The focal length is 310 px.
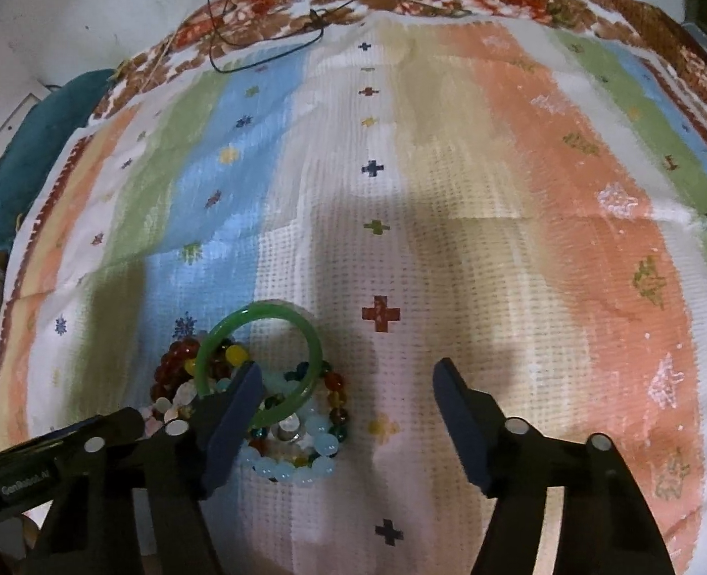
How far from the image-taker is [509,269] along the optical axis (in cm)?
16.0

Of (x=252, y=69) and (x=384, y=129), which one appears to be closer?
(x=384, y=129)

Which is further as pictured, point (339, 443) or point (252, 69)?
point (252, 69)

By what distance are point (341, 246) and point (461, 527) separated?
0.171m

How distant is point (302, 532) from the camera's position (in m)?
0.125

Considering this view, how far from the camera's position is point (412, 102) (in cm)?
24.1

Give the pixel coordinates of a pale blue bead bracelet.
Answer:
(298,458)

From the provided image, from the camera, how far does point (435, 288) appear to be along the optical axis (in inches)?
6.49

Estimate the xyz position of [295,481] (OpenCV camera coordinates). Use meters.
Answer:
(-0.028, 0.093, 0.126)

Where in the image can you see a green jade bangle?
(265, 359)

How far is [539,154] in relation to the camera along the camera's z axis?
194 mm

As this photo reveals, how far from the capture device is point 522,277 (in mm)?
156

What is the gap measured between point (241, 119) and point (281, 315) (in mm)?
241

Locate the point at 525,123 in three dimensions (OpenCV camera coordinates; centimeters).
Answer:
(14.9, -14.2, 21.2)

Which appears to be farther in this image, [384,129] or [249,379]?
[384,129]

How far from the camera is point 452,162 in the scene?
0.661 ft

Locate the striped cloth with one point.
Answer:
(505, 213)

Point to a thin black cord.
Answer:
[318,20]

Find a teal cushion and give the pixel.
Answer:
[25,177]

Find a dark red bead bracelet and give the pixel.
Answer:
(177,364)

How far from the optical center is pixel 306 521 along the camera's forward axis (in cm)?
12.8

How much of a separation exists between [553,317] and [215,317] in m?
0.205

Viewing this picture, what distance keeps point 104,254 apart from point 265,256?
0.212 metres
